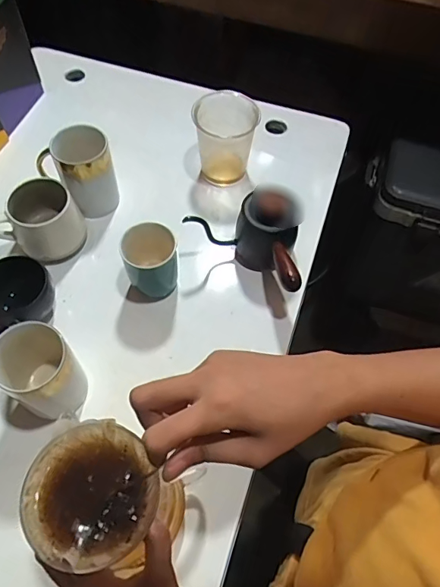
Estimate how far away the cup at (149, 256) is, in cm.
56.1
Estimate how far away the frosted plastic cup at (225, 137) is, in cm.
64.6
